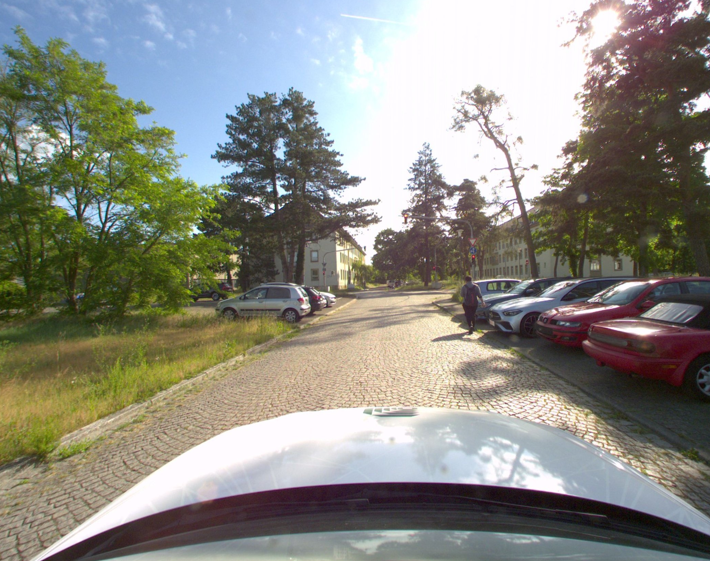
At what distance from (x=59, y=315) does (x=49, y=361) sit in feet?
25.3

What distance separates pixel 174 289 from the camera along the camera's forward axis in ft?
39.6

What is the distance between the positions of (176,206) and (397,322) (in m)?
8.59

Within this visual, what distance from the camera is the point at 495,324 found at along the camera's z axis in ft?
29.1

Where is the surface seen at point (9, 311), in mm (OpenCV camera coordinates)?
(-11444, 1023, 12255)

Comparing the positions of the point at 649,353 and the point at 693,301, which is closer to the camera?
the point at 649,353

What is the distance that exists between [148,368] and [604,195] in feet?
51.6

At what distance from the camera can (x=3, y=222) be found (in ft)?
34.4

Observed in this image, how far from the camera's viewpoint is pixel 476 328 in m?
10.1

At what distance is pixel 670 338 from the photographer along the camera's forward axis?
3.72 metres

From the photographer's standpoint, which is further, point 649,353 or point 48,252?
point 48,252

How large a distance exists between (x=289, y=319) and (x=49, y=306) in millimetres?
8213

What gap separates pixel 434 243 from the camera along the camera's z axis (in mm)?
56115

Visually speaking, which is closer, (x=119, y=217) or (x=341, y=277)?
(x=119, y=217)

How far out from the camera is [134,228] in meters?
12.1

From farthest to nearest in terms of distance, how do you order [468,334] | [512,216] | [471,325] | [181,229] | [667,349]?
[512,216], [181,229], [471,325], [468,334], [667,349]

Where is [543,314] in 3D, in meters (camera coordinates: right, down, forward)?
(4.23, 0.75, 7.02)

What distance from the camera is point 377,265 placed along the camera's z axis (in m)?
69.8

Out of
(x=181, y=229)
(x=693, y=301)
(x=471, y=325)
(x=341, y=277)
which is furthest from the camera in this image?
(x=341, y=277)

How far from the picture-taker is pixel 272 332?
10.3m

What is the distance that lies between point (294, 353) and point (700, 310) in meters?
6.87

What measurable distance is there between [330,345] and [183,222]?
9.40 meters

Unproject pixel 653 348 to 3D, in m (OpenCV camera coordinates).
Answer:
(3.69, 0.83, 3.76)
